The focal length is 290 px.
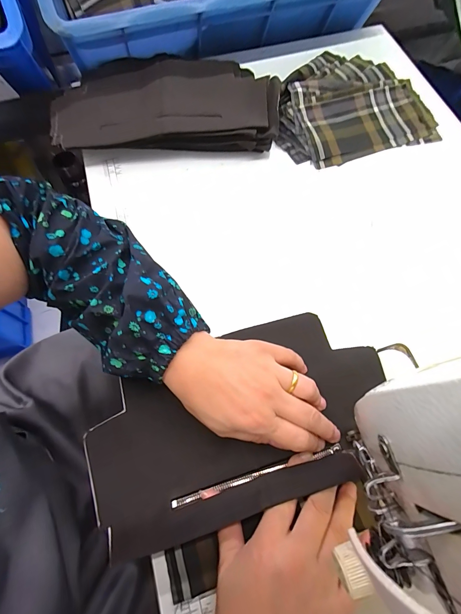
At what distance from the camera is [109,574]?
1.166 ft

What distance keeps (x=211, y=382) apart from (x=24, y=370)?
0.375 m

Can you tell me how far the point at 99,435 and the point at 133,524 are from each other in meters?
0.083

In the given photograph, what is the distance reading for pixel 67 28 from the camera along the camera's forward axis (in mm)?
373

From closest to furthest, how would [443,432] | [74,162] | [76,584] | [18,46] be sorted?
[443,432], [76,584], [18,46], [74,162]

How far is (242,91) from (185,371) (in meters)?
0.410

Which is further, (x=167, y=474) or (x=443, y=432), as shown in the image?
(x=167, y=474)

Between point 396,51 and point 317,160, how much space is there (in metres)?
0.312

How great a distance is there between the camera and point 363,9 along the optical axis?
1.600 feet

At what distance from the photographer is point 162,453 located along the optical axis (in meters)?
0.267

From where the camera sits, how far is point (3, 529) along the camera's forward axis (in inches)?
8.96

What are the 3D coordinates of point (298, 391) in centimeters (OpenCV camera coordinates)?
(5.8, 7.2, 24.7)

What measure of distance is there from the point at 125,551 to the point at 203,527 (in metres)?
0.061

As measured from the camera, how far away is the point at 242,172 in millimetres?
414

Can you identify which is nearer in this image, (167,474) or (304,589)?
(304,589)

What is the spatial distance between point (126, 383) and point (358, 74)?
52.7 cm

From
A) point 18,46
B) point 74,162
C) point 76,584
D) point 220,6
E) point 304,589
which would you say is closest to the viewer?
point 304,589

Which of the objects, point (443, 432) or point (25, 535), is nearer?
point (443, 432)

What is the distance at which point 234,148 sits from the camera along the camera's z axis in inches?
15.36

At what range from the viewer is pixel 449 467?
10.0 cm

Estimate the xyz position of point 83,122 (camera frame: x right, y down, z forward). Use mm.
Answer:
(-197, -248, 387)

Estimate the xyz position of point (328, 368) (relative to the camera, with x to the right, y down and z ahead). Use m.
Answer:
(0.103, 0.064, 0.304)

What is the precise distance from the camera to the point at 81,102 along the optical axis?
0.403 metres
